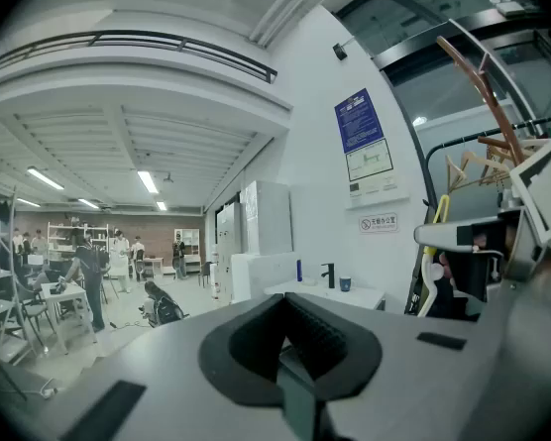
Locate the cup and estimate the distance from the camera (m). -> (345, 283), 0.86 meters
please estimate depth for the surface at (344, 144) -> The camera sees the surface at (344, 144) at a depth of 0.96 meters.
